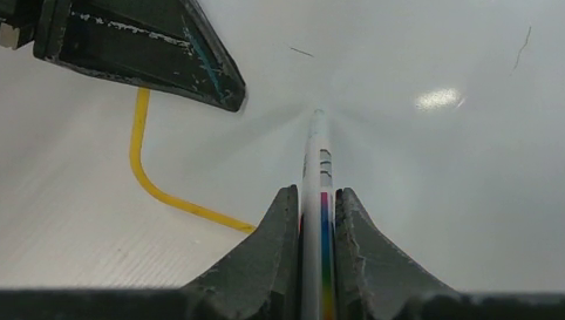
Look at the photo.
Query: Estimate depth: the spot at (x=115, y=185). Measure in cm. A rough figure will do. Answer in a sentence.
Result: The spot at (x=115, y=185) lies at roughly 31 cm from the camera.
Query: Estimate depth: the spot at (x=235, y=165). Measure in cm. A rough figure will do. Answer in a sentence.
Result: The spot at (x=235, y=165) lies at roughly 26 cm from the camera.
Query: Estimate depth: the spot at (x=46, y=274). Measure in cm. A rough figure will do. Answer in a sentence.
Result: The spot at (x=46, y=274) lies at roughly 29 cm from the camera.
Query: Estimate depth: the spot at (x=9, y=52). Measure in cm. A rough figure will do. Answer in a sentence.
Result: The spot at (x=9, y=52) lies at roughly 34 cm from the camera.
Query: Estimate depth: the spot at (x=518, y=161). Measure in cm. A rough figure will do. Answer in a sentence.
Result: The spot at (x=518, y=161) lies at roughly 23 cm from the camera.
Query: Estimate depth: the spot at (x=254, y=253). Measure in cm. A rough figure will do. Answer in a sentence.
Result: The spot at (x=254, y=253) lies at roughly 10 cm from the camera.
